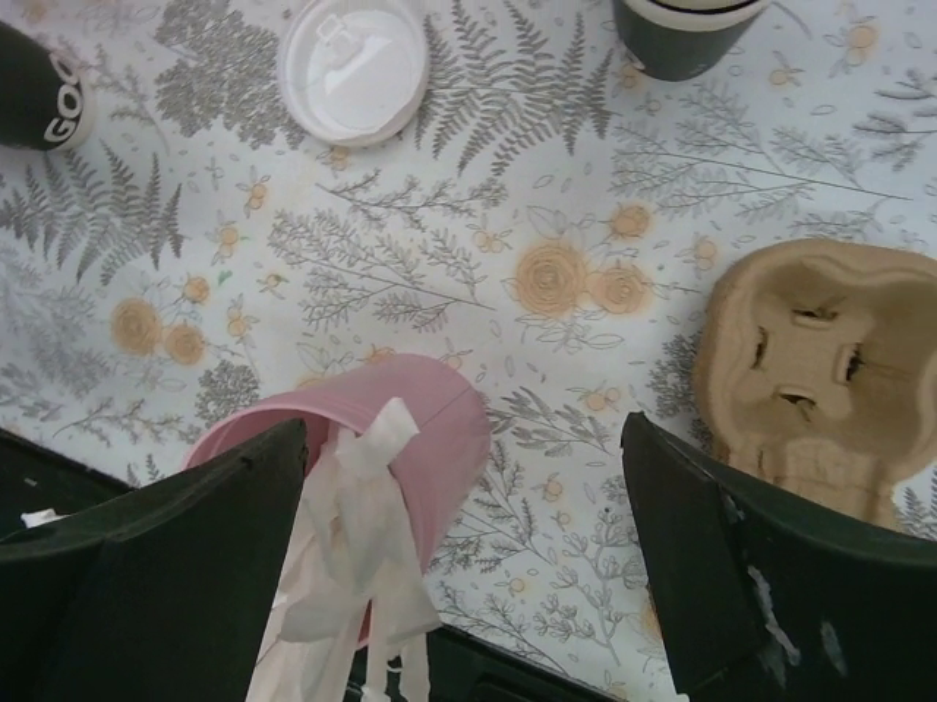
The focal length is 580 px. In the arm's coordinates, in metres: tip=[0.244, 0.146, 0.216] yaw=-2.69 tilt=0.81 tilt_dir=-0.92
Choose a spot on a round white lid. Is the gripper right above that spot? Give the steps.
Round white lid: pixel (353, 69)
Where the gripper would land: (537, 361)
Error right in the image: about -0.108 m
Error up in the image: about 0.174 m
Image right, in the arm's axes = (cos(yaw), sin(yaw)) = (cos(-2.69), sin(-2.69)) = (-0.900, -0.436)
Image up, in the arm's axes = (-sin(yaw), cos(yaw)) = (0.436, -0.900)
Move = error right * image right + error up * image up = -0.108 * (-0.900, -0.436) + 0.174 * (0.436, -0.900) = (0.173, -0.110) m
Target = tip + move = (0.244, 0.146) + (0.173, -0.110) = (0.417, 0.036) m
Length of the move = sqrt(0.173^2 + (-0.110)^2) = 0.205 m
Lined up (within 0.02 m)? 0.205 >= 0.02, so no
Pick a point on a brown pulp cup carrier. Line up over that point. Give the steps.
Brown pulp cup carrier: pixel (814, 373)
Where the gripper would land: (537, 361)
Error right in the image: about 0.144 m
Error up in the image: about -0.001 m
Image right, in the arm's axes = (cos(yaw), sin(yaw)) = (cos(-2.69), sin(-2.69)) = (-0.900, -0.436)
Image up, in the arm's axes = (-sin(yaw), cos(yaw)) = (0.436, -0.900)
Move = error right * image right + error up * image up = 0.144 * (-0.900, -0.436) + (-0.001) * (0.436, -0.900) = (-0.130, -0.062) m
Target = tip + move = (0.244, 0.146) + (-0.130, -0.062) = (0.114, 0.084) m
Length of the move = sqrt((-0.130)^2 + (-0.062)^2) = 0.144 m
Already lined up (within 0.02 m)? 0.144 >= 0.02, so no
